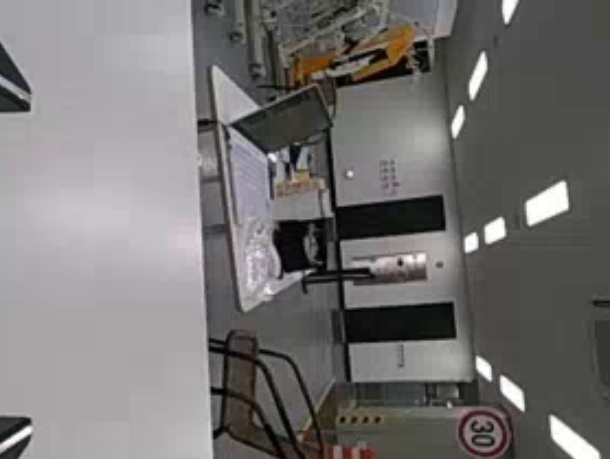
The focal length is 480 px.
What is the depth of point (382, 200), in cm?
973.1
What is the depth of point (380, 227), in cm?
979.8
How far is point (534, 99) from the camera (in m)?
5.047
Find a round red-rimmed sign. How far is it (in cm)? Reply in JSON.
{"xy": [483, 433], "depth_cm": 435.4}
